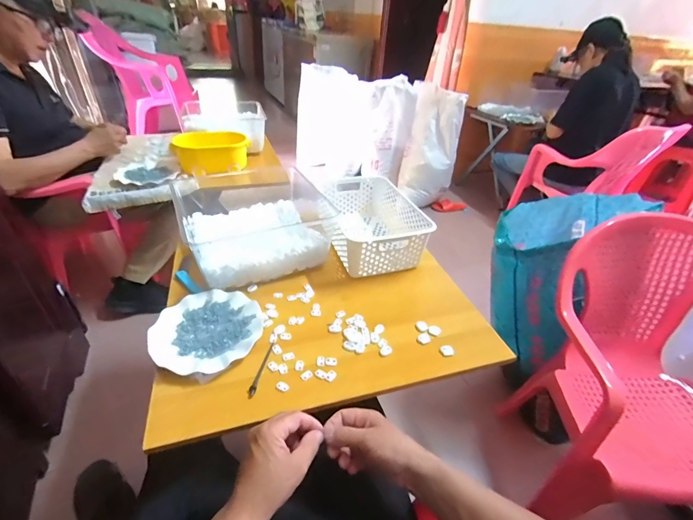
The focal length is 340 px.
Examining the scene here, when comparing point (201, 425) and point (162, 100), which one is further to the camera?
point (162, 100)

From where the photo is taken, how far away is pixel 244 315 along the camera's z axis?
0.628 metres

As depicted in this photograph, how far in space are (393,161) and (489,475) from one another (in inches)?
66.54

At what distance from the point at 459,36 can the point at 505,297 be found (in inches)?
74.22

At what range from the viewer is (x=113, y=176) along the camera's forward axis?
104.6cm

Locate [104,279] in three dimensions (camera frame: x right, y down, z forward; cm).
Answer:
(-113.1, 9.1, 158.6)

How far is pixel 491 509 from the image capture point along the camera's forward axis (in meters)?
0.371

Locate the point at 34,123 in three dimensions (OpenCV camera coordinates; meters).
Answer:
(-0.982, -0.429, 1.070)

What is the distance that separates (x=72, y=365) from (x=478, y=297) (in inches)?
75.52

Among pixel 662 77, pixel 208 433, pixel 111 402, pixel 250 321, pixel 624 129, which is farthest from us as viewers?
pixel 662 77

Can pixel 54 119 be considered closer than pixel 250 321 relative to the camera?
No

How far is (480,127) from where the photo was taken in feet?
7.034

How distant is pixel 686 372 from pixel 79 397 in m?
2.053

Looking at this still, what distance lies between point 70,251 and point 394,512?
1.639 meters

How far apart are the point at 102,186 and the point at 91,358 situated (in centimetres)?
52.5

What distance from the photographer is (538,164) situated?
172.0 cm

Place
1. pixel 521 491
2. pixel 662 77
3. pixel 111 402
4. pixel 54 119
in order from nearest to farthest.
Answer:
pixel 521 491 → pixel 111 402 → pixel 54 119 → pixel 662 77

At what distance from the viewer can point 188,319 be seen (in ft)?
2.032

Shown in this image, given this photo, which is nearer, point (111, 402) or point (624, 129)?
point (111, 402)

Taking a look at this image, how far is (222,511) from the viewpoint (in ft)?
1.150

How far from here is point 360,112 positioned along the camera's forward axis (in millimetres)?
2178

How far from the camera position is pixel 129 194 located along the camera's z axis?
3.368 ft

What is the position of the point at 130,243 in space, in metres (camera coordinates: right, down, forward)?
(-0.764, -0.060, 1.203)
